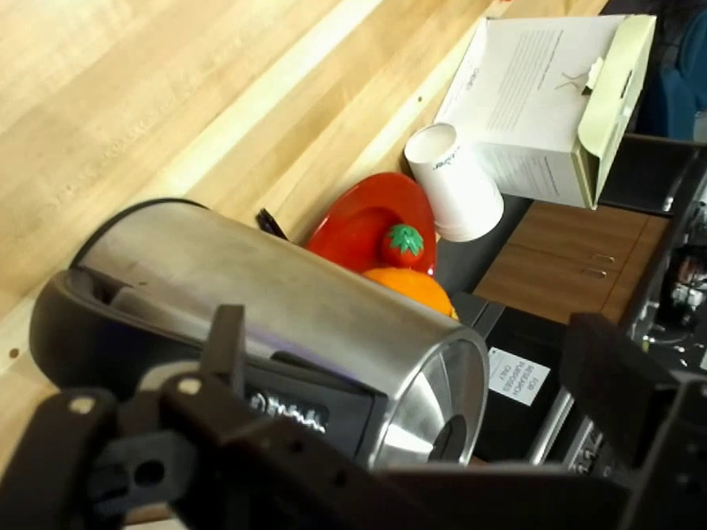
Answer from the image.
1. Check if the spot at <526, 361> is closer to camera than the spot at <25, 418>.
no
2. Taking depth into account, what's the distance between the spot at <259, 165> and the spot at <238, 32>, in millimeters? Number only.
99
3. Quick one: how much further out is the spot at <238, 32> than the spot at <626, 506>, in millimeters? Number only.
321
